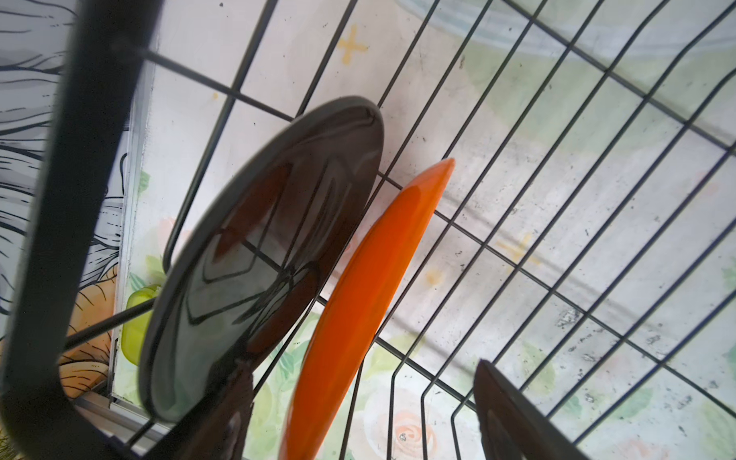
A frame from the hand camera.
> Camera distance of point (56, 436)? Tell me briefly.
Approximately 0.086 m.
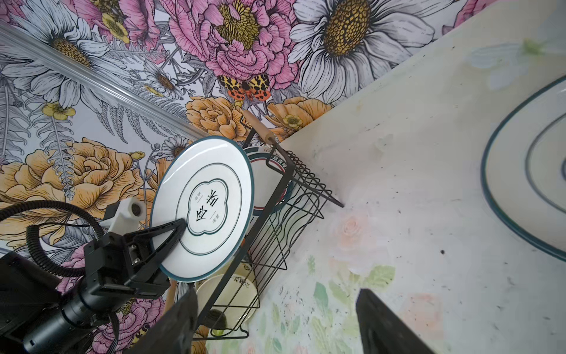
> Camera distance of point (83, 298)? Tell me briefly.
Approximately 0.226 m.
